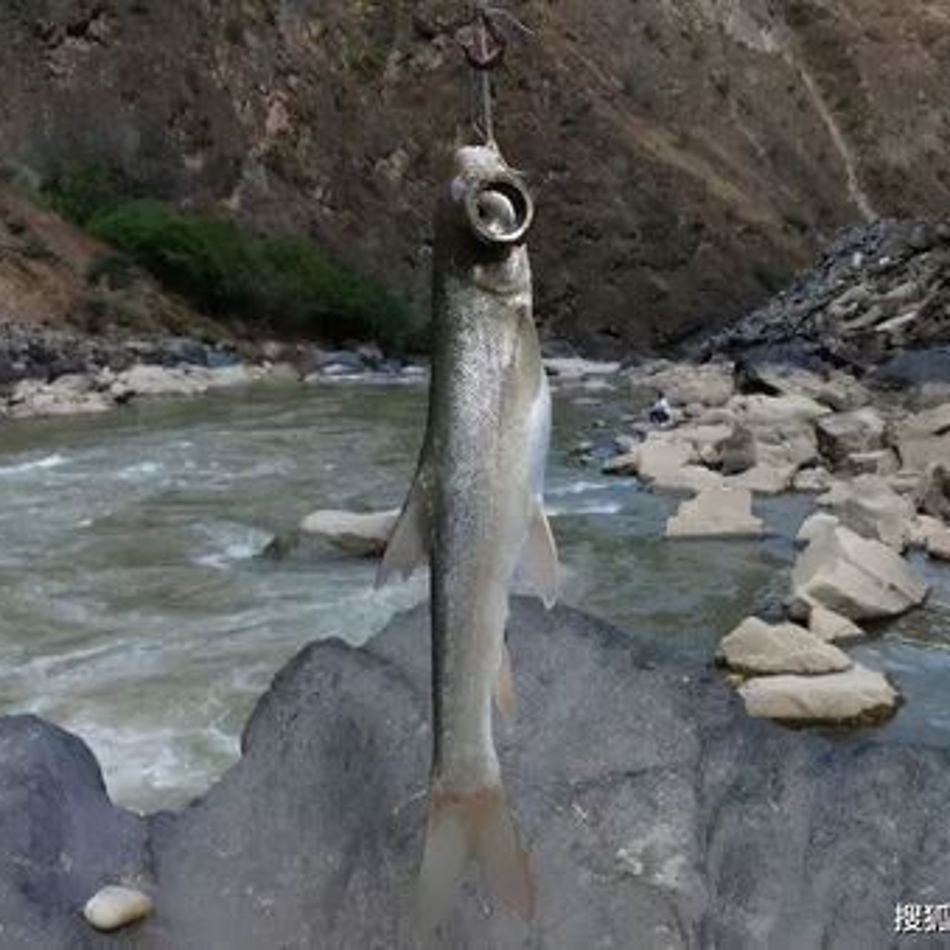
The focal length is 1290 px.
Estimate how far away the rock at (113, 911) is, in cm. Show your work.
Edges: (85, 920), (147, 893)
Actual span: about 17.5 cm
Apparent span = sqrt((147 - 85)^2 + (920 - 893)^2) = 68 px
Distance from the camera = focal length * actual span / apparent span = 1290 * 17.5 / 68 = 332.0 cm
